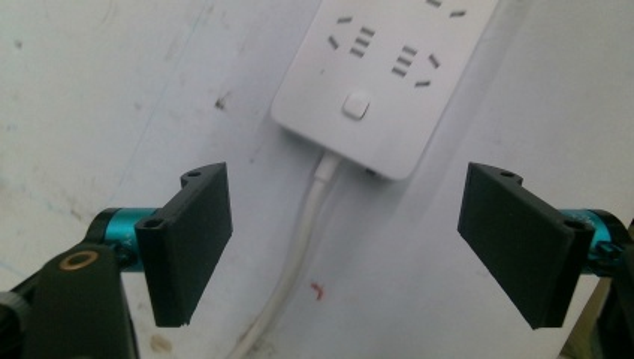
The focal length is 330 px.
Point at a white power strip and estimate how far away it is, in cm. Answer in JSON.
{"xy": [373, 75], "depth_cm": 17.6}
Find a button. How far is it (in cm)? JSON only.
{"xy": [358, 100], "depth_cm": 17.5}
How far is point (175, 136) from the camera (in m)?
0.215
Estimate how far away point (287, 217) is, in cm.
20.8
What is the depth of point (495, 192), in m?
0.092
